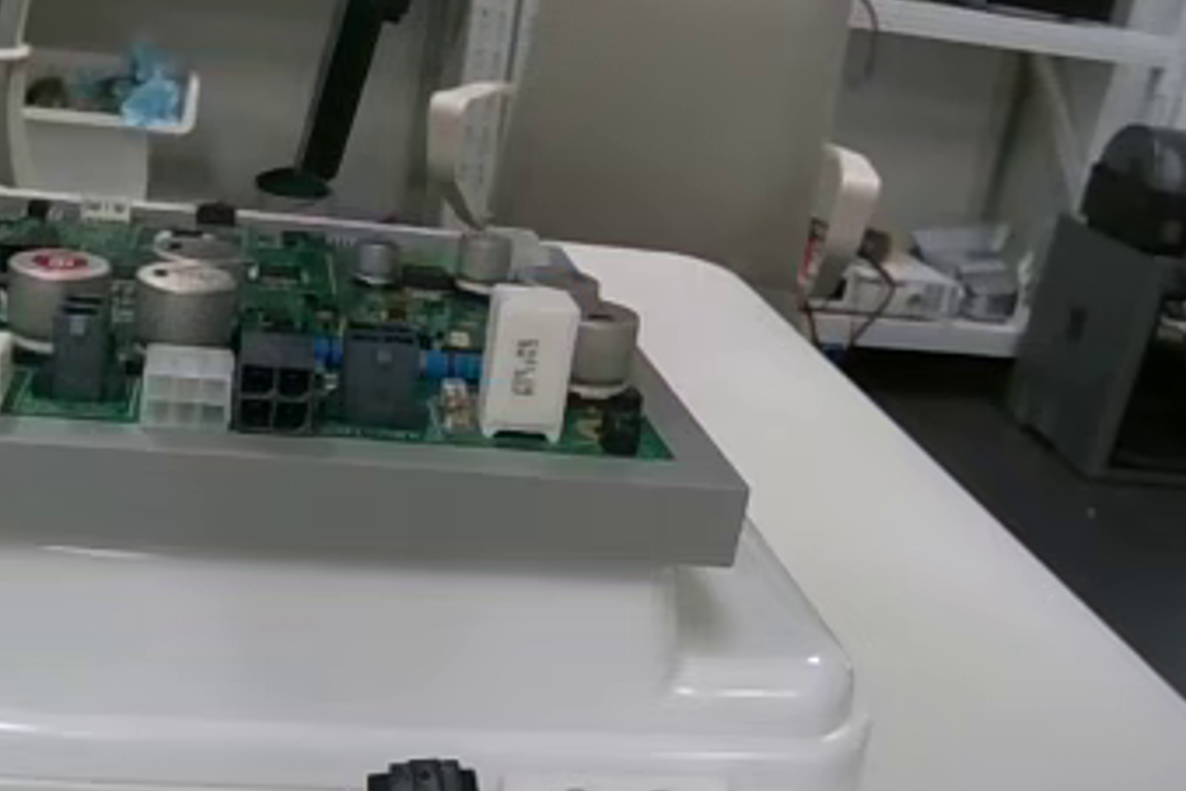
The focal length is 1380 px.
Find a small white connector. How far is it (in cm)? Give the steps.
Pixel: (169, 383)
Edge pixels: (145, 386), (232, 386)
Apparent span = 232 - 145 = 87 px
True span ≈ 1.4 cm
Depth = focal length × true span / apparent span = 1380 × 1.4 / 87 = 22.2 cm
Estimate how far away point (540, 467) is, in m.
0.235
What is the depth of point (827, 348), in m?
3.007
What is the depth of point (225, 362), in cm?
23.8
